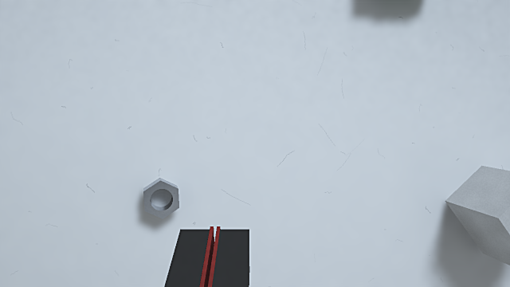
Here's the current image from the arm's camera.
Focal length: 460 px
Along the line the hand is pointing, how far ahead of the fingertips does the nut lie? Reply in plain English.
Estimated 100 millimetres.
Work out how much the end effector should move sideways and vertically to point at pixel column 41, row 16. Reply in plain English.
About 87 millimetres to the left and 35 millimetres up.
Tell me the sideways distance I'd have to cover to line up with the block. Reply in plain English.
Probably 125 millimetres to the right.
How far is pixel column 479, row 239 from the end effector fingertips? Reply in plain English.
About 210 millimetres.
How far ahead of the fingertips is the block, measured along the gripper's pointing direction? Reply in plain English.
Approximately 115 millimetres.
